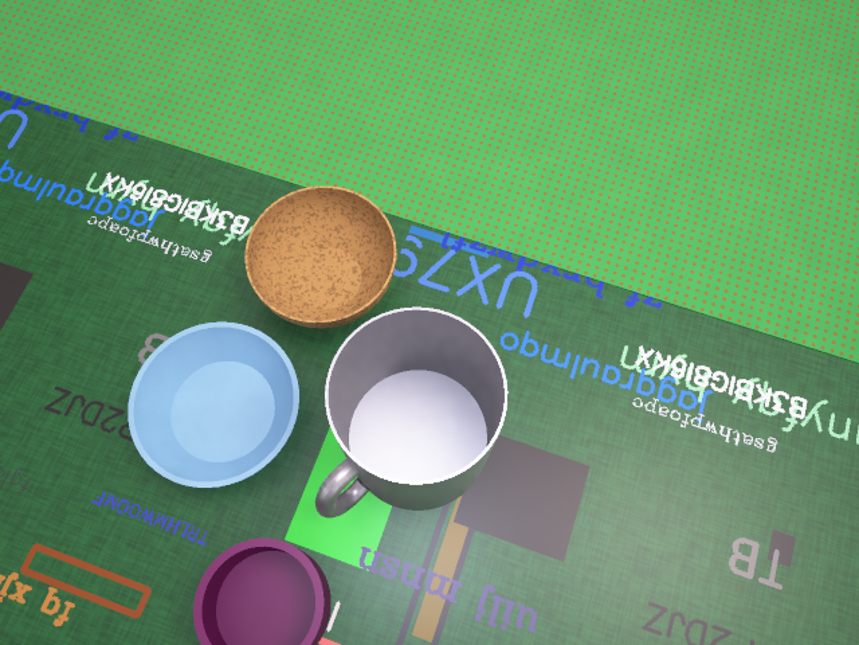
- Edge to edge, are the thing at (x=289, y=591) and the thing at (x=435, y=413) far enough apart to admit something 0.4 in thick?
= Yep
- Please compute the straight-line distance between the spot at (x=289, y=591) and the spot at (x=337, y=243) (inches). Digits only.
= 8.6
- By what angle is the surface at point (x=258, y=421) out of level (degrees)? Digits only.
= 0
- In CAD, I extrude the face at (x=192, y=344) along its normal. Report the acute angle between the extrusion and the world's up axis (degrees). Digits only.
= 57
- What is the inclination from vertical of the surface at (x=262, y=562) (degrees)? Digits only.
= 90
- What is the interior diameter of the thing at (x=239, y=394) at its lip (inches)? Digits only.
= 3.7
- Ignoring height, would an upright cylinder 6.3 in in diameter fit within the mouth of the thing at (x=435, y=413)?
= Nope
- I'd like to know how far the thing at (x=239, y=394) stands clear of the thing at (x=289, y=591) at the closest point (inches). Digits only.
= 1.4
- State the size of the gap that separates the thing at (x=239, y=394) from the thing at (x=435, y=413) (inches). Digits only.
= 1.1
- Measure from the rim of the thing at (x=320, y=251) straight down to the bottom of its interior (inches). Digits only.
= 1.5
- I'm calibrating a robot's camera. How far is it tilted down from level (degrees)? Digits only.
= 69
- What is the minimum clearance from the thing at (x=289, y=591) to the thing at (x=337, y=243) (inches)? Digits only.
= 4.8
